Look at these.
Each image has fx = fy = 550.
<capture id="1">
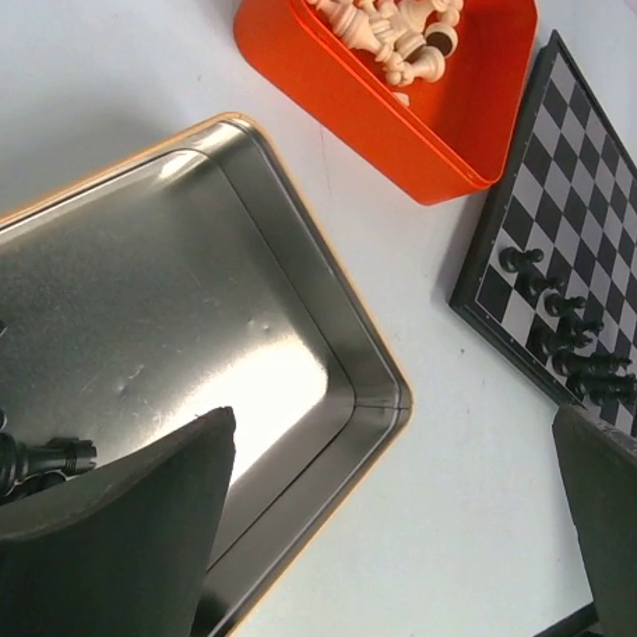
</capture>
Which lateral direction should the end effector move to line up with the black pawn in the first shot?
Right.
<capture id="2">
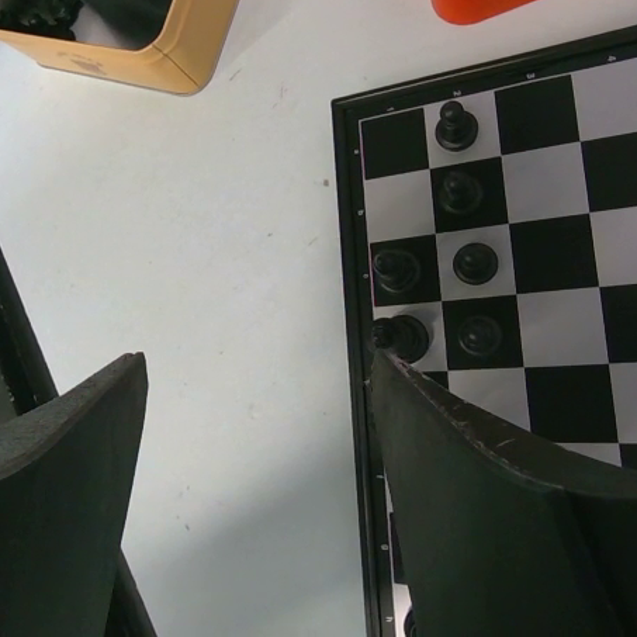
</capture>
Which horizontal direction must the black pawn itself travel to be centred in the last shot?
Left.
